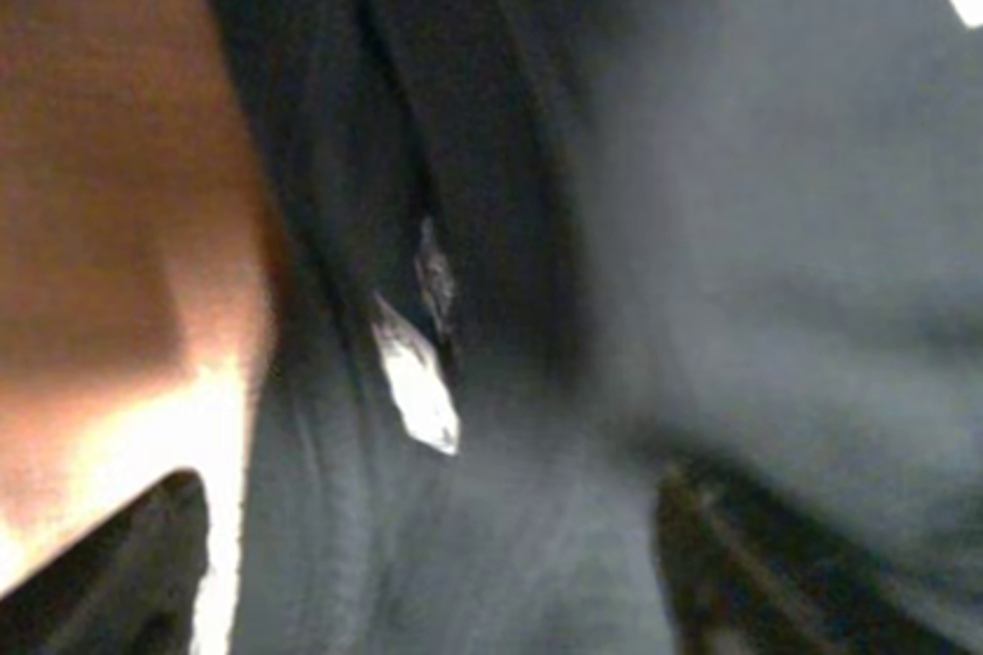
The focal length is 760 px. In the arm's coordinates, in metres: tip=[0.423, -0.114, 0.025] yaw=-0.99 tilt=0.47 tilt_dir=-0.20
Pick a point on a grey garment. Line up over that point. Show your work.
Grey garment: at (881, 176)
Spot straight below the gripper: (360, 408)
Offset right in the image ≈ 0.113 m
Offset up in the image ≈ 0.038 m
Image right, in the arm's axes = (cos(yaw), sin(yaw)) = (cos(-0.99), sin(-0.99)) = (0.549, -0.836)
Image up, in the arm's axes = (-sin(yaw), cos(yaw)) = (0.836, 0.549)
Move = offset right * image right + offset up * image up = 0.113 * (0.549, -0.836) + 0.038 * (0.836, 0.549) = (0.094, -0.074) m
Target = tip + move = (0.423, -0.114) + (0.094, -0.074) = (0.517, -0.188) m
Distance to move = sqrt(0.094^2 + (-0.074)^2) = 0.120 m
Lined up to begin with (within 0.02 m)? 0.120 >= 0.02, so no
